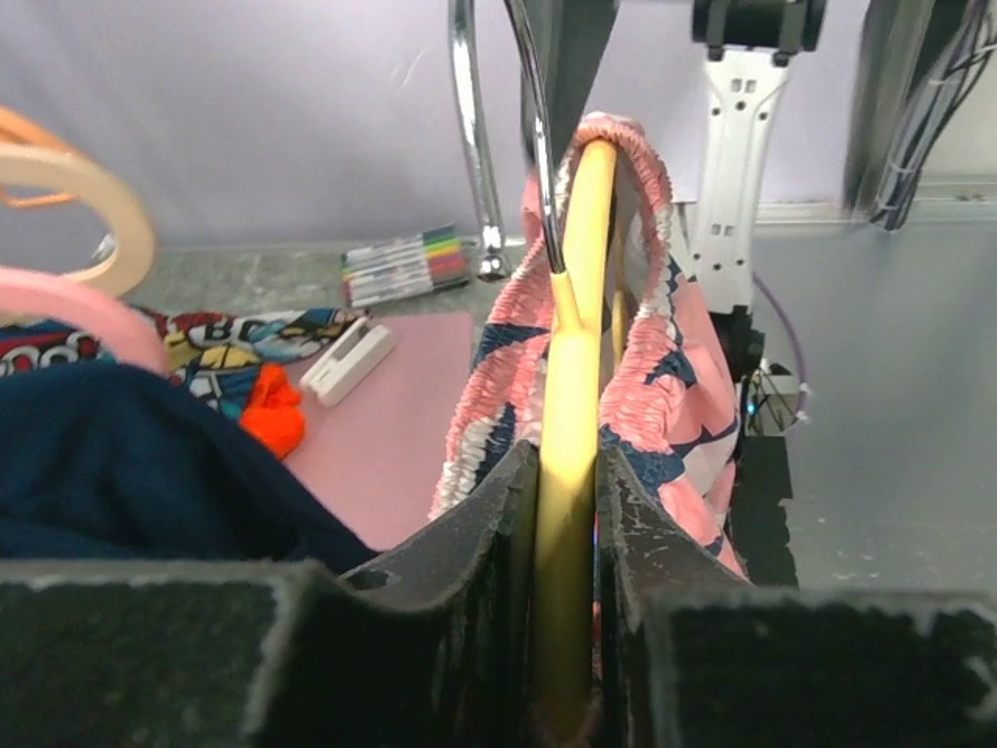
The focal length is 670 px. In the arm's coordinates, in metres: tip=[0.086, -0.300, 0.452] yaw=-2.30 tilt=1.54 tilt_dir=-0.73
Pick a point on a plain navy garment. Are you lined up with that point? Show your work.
Plain navy garment: at (98, 468)
Where the gripper would land if lowered straight down: (572, 456)
Offset right in the picture ≈ -0.163 m
Offset up in the picture ≈ 0.031 m
Picture right, in the arm's axes = (cos(yaw), sin(yaw)) = (cos(-2.30), sin(-2.30)) = (-0.666, -0.746)
Picture up, in the arm's axes = (-sin(yaw), cos(yaw)) = (0.746, -0.666)
Move = offset right × picture right + offset up × picture up = -0.163 × (-0.666, -0.746) + 0.031 × (0.746, -0.666) = (0.132, 0.101) m
Goal = tip + move = (0.086, -0.300) + (0.132, 0.101) = (0.218, -0.199) m
Distance to move = √(0.132² + 0.101²) = 0.166 m
Lined up (within 0.02 m)? 0.166 ≥ 0.02, so no
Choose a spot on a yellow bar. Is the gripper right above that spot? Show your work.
Yellow bar: at (566, 502)
Where the gripper would land if lowered straight down: (572, 456)
Offset right in the picture ≈ 0.001 m
Offset up in the picture ≈ -0.021 m
Picture right, in the arm's axes = (cos(yaw), sin(yaw)) = (cos(-2.30), sin(-2.30)) = (-0.666, -0.746)
Picture up, in the arm's axes = (-sin(yaw), cos(yaw)) = (0.746, -0.666)
Move = offset right × picture right + offset up × picture up = 0.001 × (-0.666, -0.746) + (-0.021) × (0.746, -0.666) = (-0.016, 0.013) m
Goal = tip + move = (0.086, -0.300) + (-0.016, 0.013) = (0.070, -0.287) m
Distance to move = √((-0.016)² + 0.013²) = 0.021 m
Lined up (within 0.02 m)? 0.021 ≥ 0.02, so no
